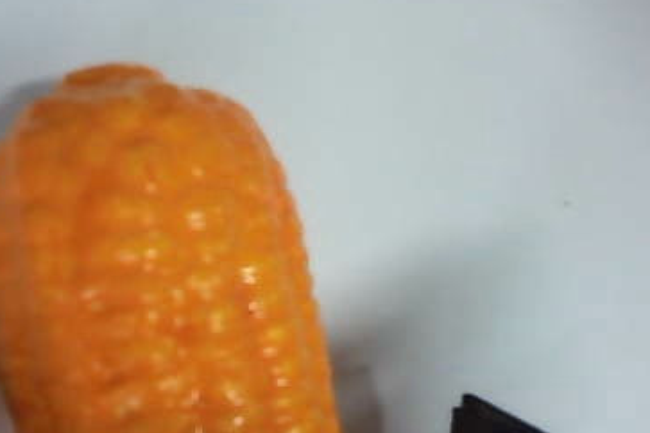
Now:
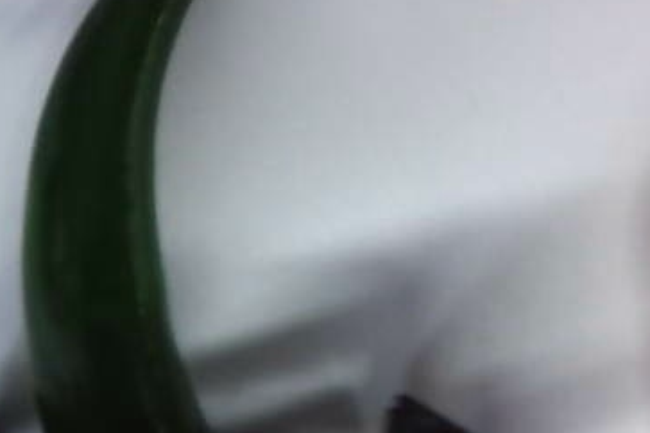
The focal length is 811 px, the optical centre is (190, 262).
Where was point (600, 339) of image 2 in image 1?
out of view
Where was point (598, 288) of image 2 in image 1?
out of view
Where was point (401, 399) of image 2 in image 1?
on the gripper
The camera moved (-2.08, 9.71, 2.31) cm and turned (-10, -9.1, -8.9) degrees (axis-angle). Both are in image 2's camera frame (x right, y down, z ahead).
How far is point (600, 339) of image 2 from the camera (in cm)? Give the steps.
Same point in image 1: out of view, so can't triangulate
Depth by eye ≈ 13.9 cm
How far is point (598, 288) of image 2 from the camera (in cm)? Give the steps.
Same point in image 1: out of view, so can't triangulate
Depth by eye ≈ 13.8 cm
